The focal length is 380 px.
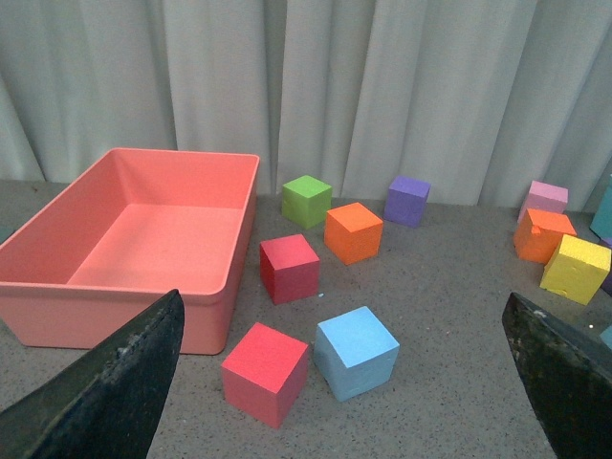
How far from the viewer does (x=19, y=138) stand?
2.220ft

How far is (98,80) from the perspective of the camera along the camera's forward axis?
0.604 meters

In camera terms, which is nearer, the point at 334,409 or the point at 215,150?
the point at 334,409

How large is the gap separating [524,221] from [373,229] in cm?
26.1

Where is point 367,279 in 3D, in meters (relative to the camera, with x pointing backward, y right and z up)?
(-0.537, 0.088, -0.063)

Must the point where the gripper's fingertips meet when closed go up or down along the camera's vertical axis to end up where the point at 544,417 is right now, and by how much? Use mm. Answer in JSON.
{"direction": "down", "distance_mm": 22}

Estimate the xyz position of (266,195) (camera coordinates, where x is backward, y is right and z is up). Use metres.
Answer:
(-0.723, -0.074, 0.075)

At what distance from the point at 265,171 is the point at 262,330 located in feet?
1.293

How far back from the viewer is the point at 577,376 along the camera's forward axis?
7.5cm

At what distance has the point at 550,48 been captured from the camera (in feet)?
1.925

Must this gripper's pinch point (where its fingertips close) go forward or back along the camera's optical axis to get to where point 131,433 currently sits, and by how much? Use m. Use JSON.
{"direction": "back", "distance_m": 0.026}

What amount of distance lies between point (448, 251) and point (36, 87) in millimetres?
745

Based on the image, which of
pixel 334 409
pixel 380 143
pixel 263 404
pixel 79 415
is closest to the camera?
pixel 79 415

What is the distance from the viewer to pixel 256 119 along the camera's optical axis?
25.54 inches

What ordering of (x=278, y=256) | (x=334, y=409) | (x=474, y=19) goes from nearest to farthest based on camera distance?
(x=334, y=409)
(x=278, y=256)
(x=474, y=19)

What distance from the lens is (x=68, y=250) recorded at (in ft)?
1.621

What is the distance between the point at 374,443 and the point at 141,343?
33.1 centimetres

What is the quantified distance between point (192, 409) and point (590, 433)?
35.5 cm

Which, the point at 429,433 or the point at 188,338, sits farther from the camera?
the point at 188,338

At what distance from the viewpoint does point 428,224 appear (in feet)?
2.195

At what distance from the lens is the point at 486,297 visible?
1.700 ft

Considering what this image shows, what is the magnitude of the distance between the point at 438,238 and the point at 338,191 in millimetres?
205

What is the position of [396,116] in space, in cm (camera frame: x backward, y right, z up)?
(-63.3, 15.1, 19.8)

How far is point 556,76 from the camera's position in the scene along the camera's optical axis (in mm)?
602

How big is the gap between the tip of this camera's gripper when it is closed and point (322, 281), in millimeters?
429

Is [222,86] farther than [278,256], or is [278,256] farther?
[222,86]

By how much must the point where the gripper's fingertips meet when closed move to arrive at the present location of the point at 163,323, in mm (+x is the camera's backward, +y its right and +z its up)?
(17, -42, -1)
